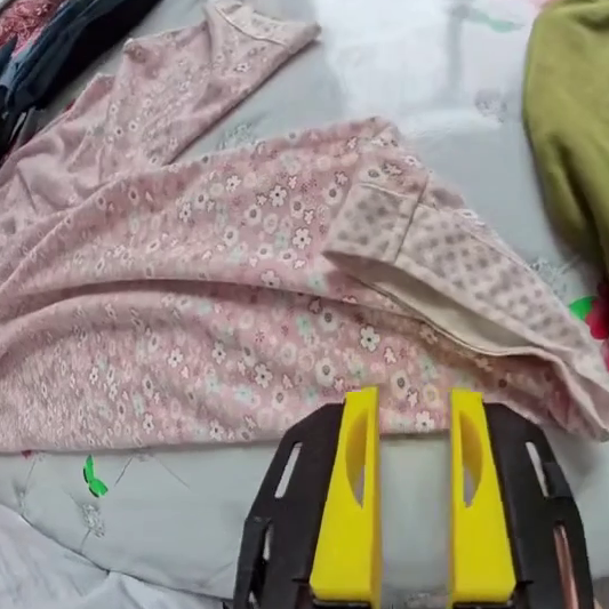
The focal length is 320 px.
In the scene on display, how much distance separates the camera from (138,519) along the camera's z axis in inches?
7.32

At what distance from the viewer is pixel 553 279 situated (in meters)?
0.133

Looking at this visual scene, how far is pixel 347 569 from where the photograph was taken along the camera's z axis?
5.0 centimetres

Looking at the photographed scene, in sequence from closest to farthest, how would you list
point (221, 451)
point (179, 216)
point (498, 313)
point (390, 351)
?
point (498, 313) < point (390, 351) < point (221, 451) < point (179, 216)

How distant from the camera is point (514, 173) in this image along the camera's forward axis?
0.151 metres

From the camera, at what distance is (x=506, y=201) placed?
5.86 inches

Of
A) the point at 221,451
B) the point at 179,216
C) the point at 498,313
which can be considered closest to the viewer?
the point at 498,313

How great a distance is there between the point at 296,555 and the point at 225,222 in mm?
171

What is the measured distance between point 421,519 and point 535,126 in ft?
0.748

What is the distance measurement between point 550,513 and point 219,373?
16.5 centimetres

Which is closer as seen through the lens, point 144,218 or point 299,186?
point 299,186

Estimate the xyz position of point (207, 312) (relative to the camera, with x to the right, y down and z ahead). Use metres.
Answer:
(-0.054, 0.003, 0.181)

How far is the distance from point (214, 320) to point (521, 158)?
0.193 m

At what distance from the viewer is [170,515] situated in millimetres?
177

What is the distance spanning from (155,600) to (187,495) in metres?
0.113

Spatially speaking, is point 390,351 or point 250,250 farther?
point 250,250

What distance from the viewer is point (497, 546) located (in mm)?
44

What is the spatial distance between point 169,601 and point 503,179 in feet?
1.193

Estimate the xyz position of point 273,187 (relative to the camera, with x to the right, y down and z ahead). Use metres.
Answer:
(-0.019, -0.064, 0.180)

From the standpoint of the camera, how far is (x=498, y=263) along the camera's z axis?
4.62 inches

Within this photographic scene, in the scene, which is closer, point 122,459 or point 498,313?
point 498,313

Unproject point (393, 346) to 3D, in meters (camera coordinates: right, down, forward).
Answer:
(0.041, 0.019, 0.143)

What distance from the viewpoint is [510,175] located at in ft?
0.496
